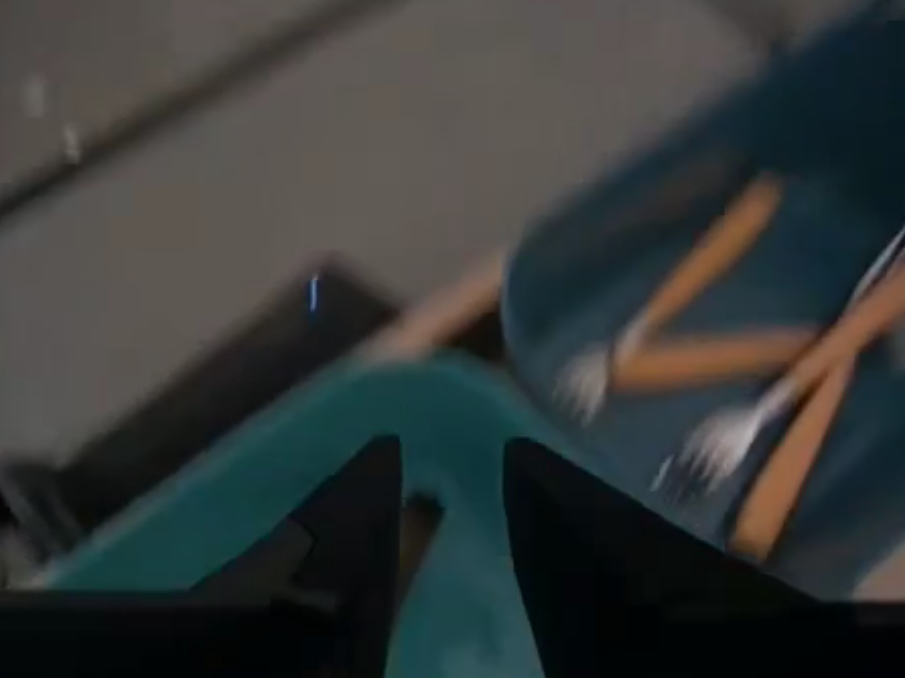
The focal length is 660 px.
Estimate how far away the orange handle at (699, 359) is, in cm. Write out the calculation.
Real size ~ 10.5 cm
Endpoints: (614, 371), (809, 345)
Apparent size = sqrt((809 - 614)**2 + (371 - 345)**2) = 197 px
Depth = focal length * real size / apparent size = 660 * 10.5 / 197 = 35.2 cm
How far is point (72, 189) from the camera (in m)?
1.370
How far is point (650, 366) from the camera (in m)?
0.333
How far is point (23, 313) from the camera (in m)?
1.281
